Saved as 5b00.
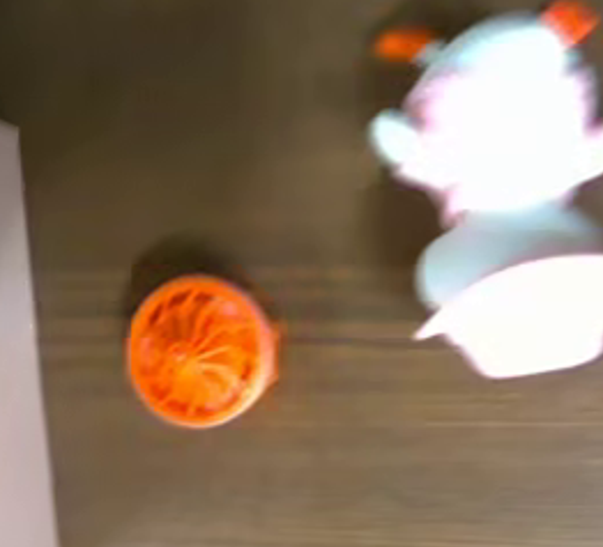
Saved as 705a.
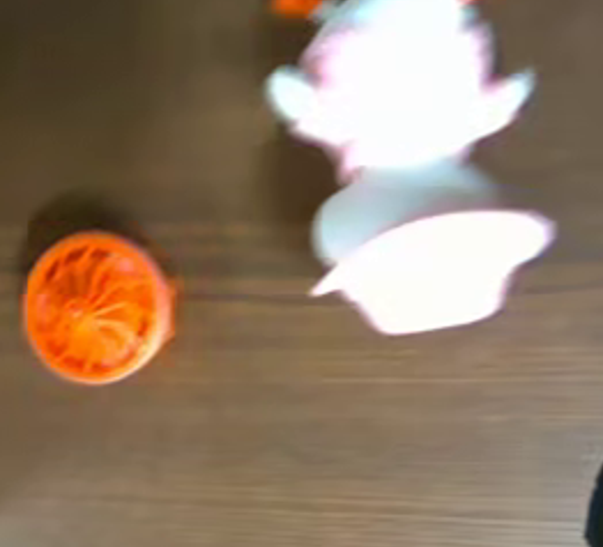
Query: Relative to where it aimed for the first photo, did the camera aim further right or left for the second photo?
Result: right
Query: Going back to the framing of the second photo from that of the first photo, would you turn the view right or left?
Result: right
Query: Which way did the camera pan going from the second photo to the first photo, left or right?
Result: left
